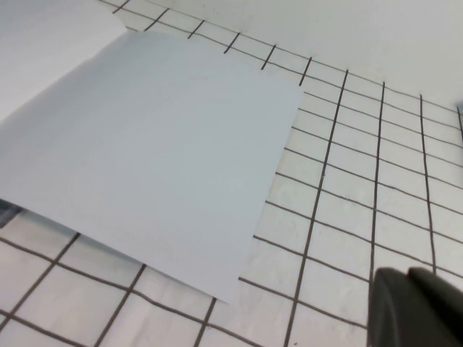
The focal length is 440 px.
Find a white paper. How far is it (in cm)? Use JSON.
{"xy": [148, 152], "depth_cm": 34.9}
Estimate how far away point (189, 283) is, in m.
0.273
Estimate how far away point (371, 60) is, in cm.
55.1
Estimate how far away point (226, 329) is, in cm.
26.1
